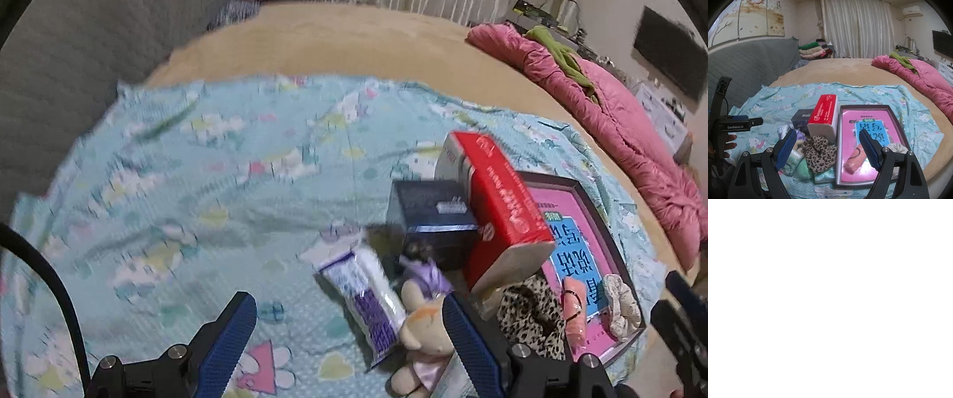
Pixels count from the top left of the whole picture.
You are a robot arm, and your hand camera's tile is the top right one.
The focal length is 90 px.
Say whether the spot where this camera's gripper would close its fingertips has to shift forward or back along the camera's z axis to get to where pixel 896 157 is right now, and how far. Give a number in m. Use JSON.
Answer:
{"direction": "back", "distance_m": 0.070}

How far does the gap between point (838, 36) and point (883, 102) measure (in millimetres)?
2642

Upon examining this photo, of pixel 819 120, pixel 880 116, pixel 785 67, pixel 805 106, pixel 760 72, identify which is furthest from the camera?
pixel 785 67

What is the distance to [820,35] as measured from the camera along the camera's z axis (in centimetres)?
223.0

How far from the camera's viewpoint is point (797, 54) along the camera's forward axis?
1.575 metres

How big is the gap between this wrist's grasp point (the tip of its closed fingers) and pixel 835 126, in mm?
149

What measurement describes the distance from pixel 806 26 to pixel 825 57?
4.873 feet

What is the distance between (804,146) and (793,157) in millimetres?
44

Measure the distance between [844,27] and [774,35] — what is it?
77.61 inches

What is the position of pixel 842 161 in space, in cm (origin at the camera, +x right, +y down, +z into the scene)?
(3.9, 15.8, 22.7)

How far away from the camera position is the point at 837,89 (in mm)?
597

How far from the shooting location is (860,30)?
201.1 cm

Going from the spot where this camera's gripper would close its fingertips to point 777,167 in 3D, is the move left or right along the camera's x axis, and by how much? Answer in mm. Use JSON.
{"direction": "left", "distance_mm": 45}

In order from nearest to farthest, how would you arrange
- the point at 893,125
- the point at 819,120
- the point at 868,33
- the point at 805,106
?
the point at 819,120 → the point at 893,125 → the point at 805,106 → the point at 868,33

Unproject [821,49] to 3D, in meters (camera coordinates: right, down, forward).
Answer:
(-0.149, -1.167, 1.745)

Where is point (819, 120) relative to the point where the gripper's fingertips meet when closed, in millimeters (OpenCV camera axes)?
(-27, 7, 134)

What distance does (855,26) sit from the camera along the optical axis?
77.61 inches

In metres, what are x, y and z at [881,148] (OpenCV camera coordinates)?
(0.050, 0.042, 0.074)

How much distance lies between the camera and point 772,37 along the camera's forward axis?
1.088 meters

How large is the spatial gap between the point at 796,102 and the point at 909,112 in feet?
1.956

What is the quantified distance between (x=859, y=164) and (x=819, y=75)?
0.798 meters

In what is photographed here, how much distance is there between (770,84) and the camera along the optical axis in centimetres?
89.1

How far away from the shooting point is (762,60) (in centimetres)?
75.8

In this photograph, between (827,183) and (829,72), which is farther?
(829,72)

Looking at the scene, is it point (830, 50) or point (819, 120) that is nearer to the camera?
point (819, 120)

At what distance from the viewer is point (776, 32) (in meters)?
1.135

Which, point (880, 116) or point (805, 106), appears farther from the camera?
point (805, 106)
